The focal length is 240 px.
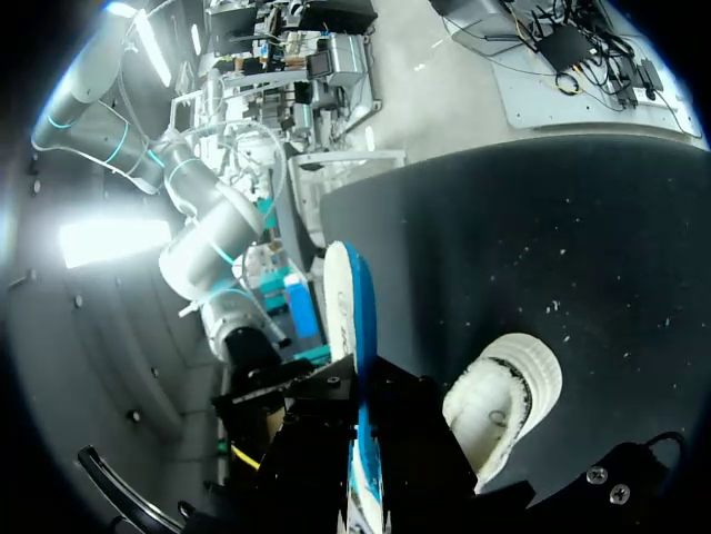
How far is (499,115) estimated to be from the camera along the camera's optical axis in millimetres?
664

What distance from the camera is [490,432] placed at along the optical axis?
0.570 feet

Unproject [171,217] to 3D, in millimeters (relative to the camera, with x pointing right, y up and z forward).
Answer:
(-3507, 1028, 3176)

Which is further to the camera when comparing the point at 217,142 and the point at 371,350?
the point at 217,142

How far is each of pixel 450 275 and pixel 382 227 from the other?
5.23 inches

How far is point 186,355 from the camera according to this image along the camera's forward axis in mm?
3336

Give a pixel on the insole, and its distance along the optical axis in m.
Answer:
(357, 322), 0.107 m

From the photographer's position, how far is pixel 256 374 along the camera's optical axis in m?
0.234

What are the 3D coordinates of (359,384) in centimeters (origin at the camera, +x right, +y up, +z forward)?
(-0.1, -5.0, 9.7)

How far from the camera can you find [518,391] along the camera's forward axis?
0.106m

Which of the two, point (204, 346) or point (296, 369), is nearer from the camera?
point (296, 369)

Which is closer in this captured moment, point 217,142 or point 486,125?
point 486,125

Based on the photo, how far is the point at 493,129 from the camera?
28.32 inches

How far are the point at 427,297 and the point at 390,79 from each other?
1590mm

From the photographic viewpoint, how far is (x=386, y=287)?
13.84 inches

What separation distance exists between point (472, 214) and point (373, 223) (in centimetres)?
18.3

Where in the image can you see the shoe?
(506,389)

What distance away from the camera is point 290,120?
2586mm

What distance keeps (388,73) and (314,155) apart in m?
0.827
